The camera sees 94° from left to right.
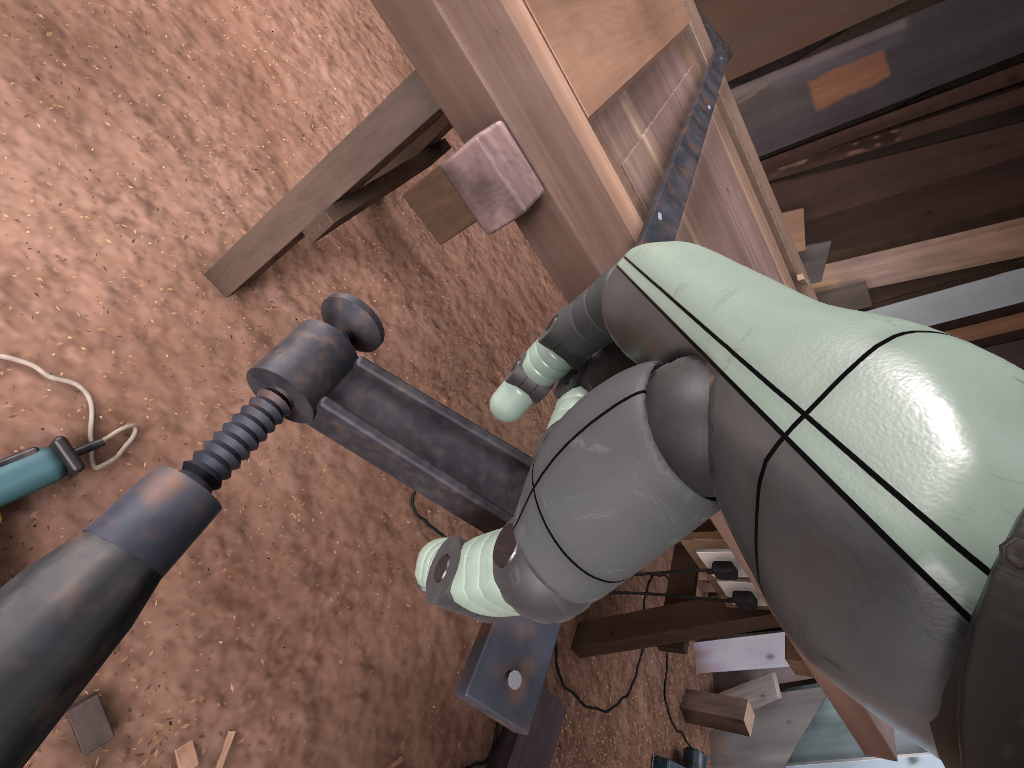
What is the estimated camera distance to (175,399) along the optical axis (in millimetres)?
730

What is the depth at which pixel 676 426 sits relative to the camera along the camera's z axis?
0.287 ft

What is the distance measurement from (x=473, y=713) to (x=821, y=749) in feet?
4.401

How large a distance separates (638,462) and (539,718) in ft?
3.895

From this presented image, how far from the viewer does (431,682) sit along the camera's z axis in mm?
929

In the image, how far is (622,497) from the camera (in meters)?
0.093

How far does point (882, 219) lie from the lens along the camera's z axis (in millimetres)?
1621

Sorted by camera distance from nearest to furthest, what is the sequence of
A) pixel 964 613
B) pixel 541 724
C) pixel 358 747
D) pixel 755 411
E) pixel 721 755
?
pixel 964 613, pixel 755 411, pixel 358 747, pixel 541 724, pixel 721 755

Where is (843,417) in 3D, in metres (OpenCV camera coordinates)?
(0.045, 0.005, 0.065)

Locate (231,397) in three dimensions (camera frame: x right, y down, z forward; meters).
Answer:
(-0.461, 0.022, 0.789)

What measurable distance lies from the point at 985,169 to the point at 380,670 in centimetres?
218.1

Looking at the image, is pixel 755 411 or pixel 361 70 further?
pixel 361 70

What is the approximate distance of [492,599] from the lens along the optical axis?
127 millimetres

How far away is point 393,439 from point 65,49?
100.3 centimetres

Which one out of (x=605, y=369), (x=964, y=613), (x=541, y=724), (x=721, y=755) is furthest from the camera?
(x=721, y=755)

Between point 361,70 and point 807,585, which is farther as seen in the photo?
point 361,70

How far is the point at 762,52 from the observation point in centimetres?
149.7

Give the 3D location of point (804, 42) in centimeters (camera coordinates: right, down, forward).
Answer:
(89.3, -104.2, 146.3)

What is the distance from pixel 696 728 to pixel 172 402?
1802mm

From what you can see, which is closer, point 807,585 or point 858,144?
point 807,585

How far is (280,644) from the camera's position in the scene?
75.5 centimetres

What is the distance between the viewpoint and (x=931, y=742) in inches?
2.39

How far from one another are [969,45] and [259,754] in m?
2.344
